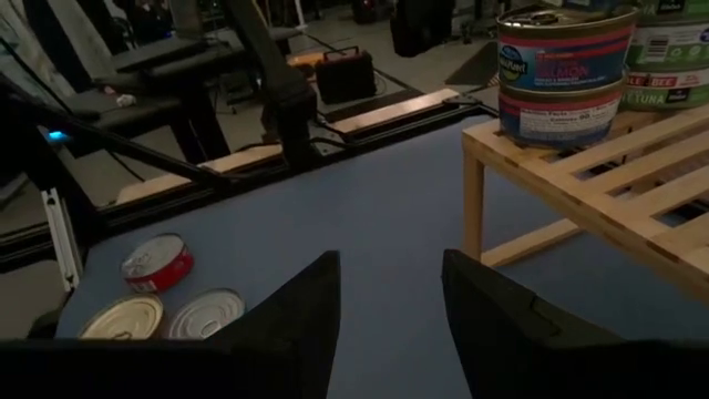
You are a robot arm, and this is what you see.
- If the image is read out row by row starting from the top, is the red-labelled can at 158,264 reached after the blue-labelled can at 562,44?
- yes
- To stop the blue-labelled can at 562,44 from being pushed sideways into the red-labelled can at 158,264, which side of the blue-labelled can at 562,44 should a stopper go on, left or right, as the camera sees it?
- left
- In a left-right mirrored copy of the photo, which side of the blue-labelled can at 562,44 is the red-labelled can at 158,264 on, right or left?
- right
- With two side-by-side cameras at this spot, which would have the bigger pixel offset between views: the blue-labelled can at 562,44 or the gold lid at 129,320?
- the blue-labelled can
- Ranked by vertical place in the image, with rank 1 nearest the top edge, which of the blue-labelled can at 562,44 or the red-labelled can at 158,264 has the lower-numbered rank?
- the blue-labelled can
